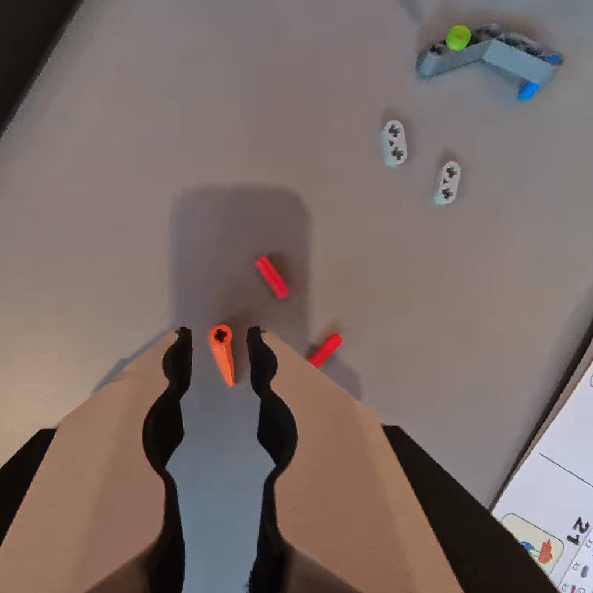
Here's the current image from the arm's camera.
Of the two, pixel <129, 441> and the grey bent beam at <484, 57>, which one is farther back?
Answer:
grey bent beam at <484, 57>
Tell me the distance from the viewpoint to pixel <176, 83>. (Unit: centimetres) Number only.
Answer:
17.0
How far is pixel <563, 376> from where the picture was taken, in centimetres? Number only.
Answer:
21.5
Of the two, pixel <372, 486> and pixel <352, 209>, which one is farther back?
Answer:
pixel <352, 209>
